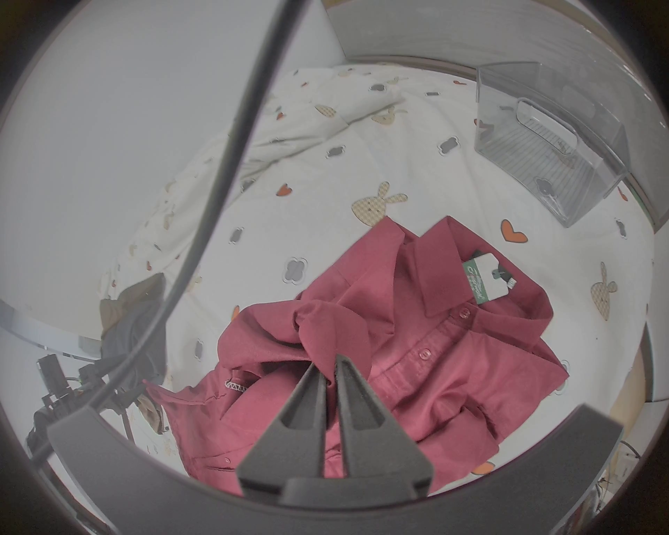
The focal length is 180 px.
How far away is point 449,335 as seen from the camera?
16.5cm

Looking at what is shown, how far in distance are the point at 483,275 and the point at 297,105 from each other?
606 millimetres

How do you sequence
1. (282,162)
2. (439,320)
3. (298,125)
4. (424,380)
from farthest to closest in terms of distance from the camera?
1. (282,162)
2. (298,125)
3. (439,320)
4. (424,380)

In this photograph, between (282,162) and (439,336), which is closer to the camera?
(439,336)

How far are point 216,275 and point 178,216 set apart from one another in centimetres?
28.5

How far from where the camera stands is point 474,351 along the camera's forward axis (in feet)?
0.434

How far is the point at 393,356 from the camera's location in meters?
0.184

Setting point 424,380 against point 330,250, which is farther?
point 330,250

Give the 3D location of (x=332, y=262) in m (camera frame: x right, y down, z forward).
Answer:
(-0.002, -0.008, 0.259)

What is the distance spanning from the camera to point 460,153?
238mm

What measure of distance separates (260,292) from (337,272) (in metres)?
0.149

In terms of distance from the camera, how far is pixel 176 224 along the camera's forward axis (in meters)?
0.438

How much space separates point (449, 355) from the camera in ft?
0.461

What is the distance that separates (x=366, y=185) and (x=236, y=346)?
0.945ft

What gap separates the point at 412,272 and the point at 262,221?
0.301 m

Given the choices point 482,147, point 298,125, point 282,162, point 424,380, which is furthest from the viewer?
point 282,162

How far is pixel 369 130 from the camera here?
334 millimetres

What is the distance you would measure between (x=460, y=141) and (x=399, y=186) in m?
0.169

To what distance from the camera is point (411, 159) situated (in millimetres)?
270

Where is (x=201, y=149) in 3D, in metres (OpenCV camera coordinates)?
(-0.592, -0.531, 0.600)

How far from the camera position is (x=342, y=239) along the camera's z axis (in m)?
0.266

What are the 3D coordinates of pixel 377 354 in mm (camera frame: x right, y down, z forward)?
(50, 99, 191)

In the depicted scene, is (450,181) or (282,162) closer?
(450,181)
